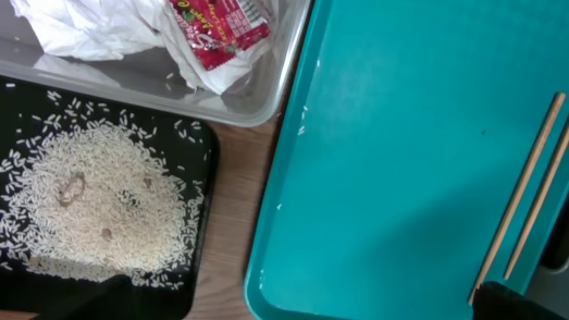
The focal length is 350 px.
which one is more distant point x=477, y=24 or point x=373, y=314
Between point x=477, y=24 and point x=373, y=314, the greater distance from the camera belongs to point x=373, y=314.

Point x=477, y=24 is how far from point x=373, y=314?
The distance from point x=373, y=314 to point x=477, y=24 is 30.7 centimetres.

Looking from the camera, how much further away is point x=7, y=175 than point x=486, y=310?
From the camera, point x=7, y=175 is more distant than point x=486, y=310 by 22.5 centimetres.

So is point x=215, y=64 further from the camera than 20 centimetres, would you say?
Yes

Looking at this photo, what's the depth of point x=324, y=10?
The distance from the camera to point x=324, y=10 is 30.0 centimetres.

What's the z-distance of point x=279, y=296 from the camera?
The camera depth at point x=279, y=296 is 35.7 centimetres.

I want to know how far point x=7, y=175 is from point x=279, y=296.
Straight-line distance, point x=7, y=175 to point x=279, y=296: 26.5 centimetres.

